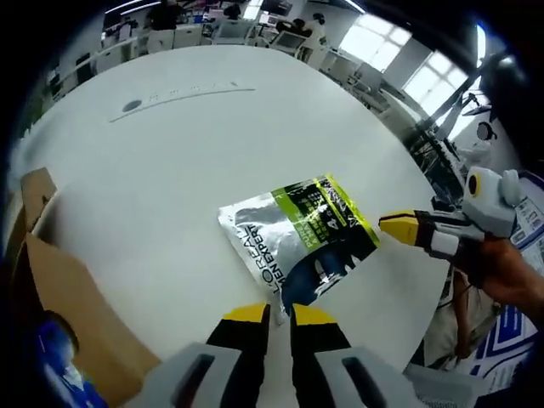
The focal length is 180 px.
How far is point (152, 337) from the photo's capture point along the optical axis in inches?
3.81

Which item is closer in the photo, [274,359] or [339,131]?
[274,359]

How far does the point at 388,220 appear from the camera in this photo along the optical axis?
17.4cm

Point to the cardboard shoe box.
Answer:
(64, 297)

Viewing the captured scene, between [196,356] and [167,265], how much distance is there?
0.347 feet

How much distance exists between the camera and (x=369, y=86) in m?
1.790

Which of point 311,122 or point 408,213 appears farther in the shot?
point 311,122

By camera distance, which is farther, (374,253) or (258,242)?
(374,253)

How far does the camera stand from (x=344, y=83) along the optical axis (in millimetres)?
2742

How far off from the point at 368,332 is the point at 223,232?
0.636 ft

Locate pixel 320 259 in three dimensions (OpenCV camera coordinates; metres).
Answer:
(0.041, 0.040, 0.178)

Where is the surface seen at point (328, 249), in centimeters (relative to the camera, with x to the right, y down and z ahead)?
(5.2, 3.1, 18.7)

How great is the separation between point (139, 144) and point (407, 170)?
56.3cm

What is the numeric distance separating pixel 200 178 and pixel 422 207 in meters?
0.448

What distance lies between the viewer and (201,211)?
0.160 metres

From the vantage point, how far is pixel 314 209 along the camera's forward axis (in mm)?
203

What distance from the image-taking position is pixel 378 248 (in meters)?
0.215

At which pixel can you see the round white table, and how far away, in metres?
(212, 136), 0.205 metres

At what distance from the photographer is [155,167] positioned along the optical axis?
161 millimetres
